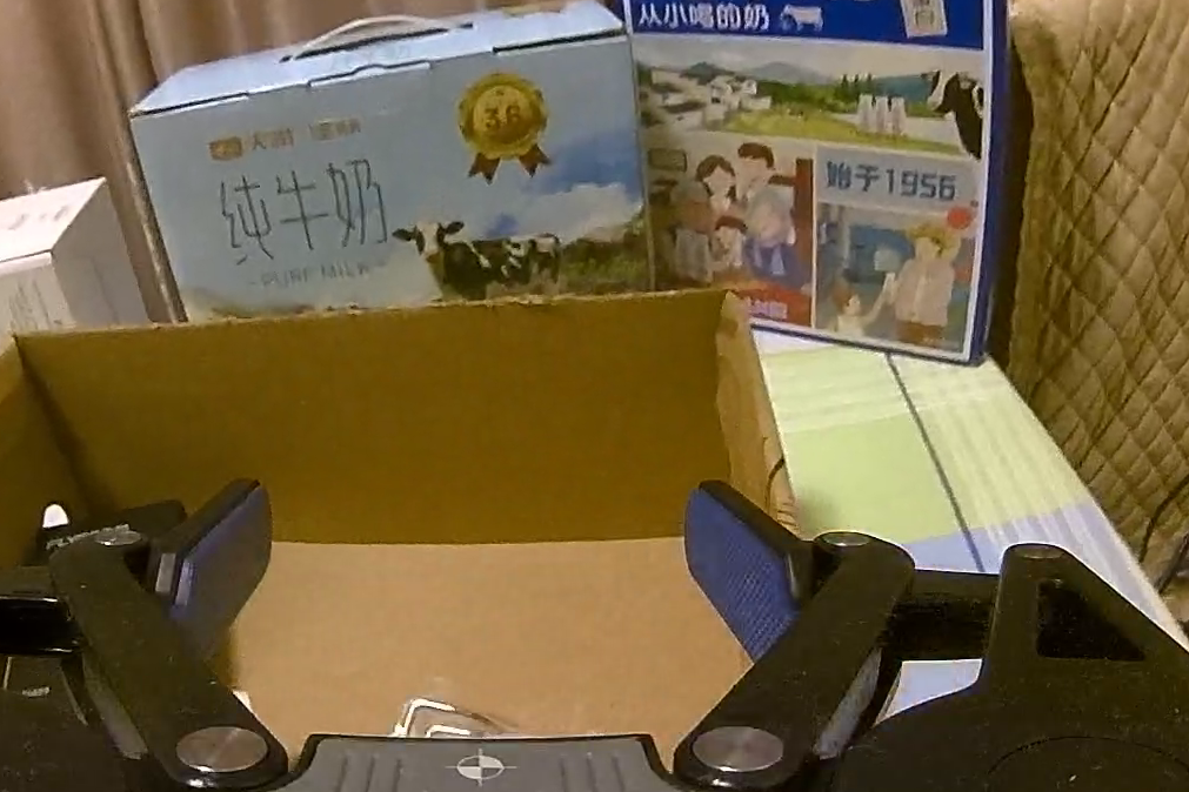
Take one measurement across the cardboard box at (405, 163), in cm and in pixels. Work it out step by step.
True size ≈ 26.8 cm
Edge pixels: (148, 188), (636, 142)
Apparent size = √((636 - 148)² + (188 - 142)²) = 490 px
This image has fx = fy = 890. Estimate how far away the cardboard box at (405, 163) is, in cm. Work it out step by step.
Depth = focal length · true size / apparent size = 890 · 26.8 / 490 = 48.7 cm
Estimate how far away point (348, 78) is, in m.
0.442
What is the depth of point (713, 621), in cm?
34.0
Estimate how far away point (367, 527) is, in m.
0.405
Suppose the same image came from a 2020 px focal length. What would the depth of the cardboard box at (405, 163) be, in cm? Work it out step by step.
Depth = focal length · true size / apparent size = 2020 · 26.8 / 490 = 110.5 cm
